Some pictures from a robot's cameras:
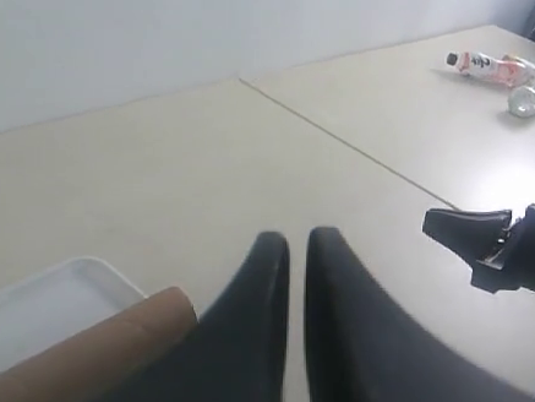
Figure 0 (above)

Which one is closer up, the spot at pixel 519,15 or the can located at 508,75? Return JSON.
{"estimate": "can located at 508,75"}
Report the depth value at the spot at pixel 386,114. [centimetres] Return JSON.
{"estimate_cm": 120.9}
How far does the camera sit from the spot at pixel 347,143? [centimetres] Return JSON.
{"estimate_cm": 105.7}
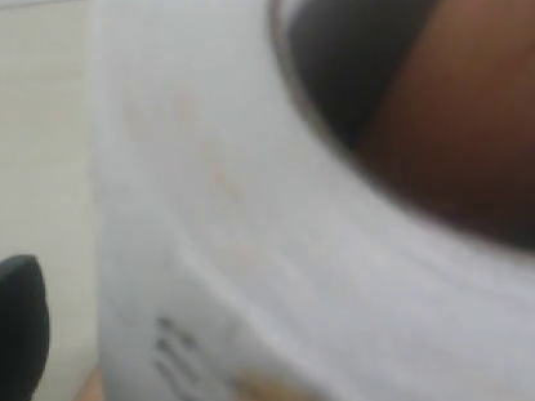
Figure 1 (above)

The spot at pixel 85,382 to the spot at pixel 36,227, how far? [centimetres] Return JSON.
{"estimate_cm": 9.0}
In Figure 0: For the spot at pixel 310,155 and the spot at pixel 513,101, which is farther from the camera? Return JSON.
{"estimate": "spot at pixel 513,101"}
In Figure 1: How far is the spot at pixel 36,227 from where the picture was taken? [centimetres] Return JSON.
{"estimate_cm": 32.9}
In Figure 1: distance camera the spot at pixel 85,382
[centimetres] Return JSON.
{"estimate_cm": 27.6}
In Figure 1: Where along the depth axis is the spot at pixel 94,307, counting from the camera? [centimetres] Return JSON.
{"estimate_cm": 31.4}
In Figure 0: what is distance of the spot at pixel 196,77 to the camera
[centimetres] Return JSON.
{"estimate_cm": 108.1}
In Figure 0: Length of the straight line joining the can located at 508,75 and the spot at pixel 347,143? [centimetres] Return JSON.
{"estimate_cm": 75.6}
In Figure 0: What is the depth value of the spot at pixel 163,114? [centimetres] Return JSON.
{"estimate_cm": 98.7}
